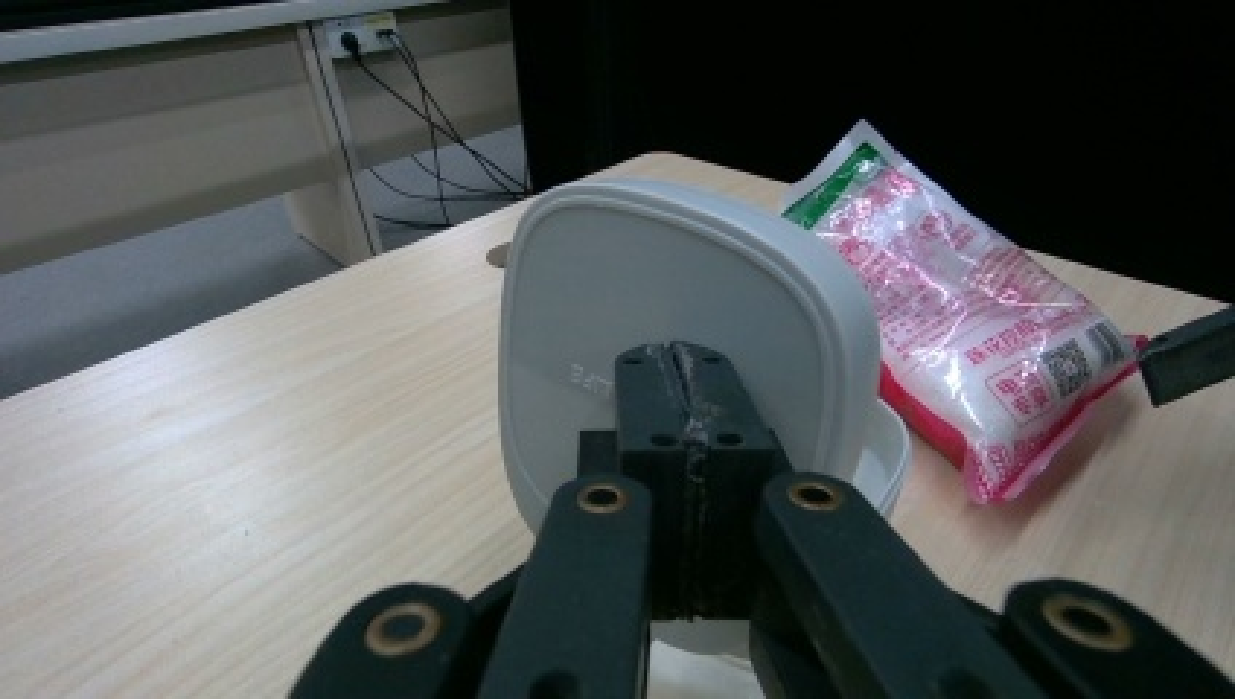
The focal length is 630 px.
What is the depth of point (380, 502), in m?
0.29
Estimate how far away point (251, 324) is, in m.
0.42
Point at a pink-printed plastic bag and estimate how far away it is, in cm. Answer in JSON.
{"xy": [1006, 356], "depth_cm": 28.3}
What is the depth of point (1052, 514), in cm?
27.4
